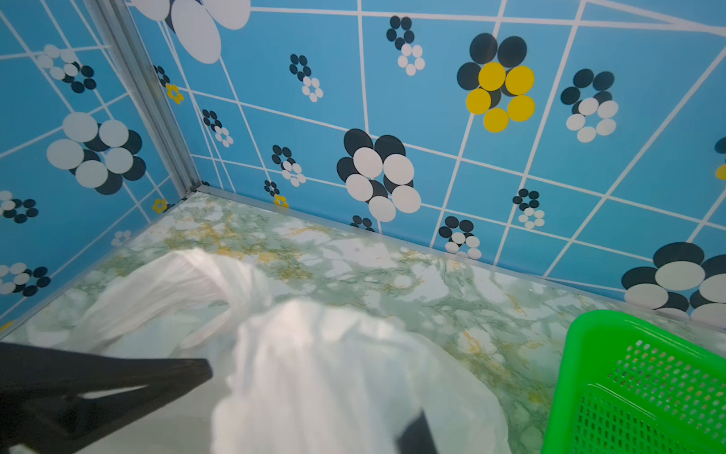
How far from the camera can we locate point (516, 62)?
1.103ft

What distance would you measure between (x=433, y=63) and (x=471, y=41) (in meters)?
0.052

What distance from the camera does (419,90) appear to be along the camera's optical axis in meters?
0.406

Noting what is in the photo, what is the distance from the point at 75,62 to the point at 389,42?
1.685ft

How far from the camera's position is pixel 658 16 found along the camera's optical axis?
0.260 meters

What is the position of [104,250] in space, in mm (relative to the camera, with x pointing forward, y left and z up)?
(629, 495, -39)

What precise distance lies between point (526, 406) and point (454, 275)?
0.190 metres

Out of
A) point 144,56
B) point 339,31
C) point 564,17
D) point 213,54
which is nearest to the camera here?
point 564,17

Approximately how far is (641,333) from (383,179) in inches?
15.39

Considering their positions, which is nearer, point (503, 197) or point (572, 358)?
point (572, 358)

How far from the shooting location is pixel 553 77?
1.079 feet

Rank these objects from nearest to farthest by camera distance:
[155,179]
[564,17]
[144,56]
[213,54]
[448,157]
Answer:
1. [564,17]
2. [448,157]
3. [213,54]
4. [144,56]
5. [155,179]

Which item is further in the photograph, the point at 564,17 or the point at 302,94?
the point at 302,94

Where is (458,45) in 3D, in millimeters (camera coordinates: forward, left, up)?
(352, -120, 214)

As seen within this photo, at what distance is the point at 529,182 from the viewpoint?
41.8cm

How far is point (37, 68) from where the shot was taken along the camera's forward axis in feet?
1.561

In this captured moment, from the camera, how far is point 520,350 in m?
0.400

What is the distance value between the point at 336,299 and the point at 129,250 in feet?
1.291

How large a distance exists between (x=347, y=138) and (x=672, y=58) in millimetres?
417

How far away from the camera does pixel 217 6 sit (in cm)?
45.3

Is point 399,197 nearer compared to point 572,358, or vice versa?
point 572,358

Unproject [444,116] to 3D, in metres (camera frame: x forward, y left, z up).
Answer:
(0.413, -0.119, 0.150)

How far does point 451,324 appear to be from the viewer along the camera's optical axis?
0.433 metres
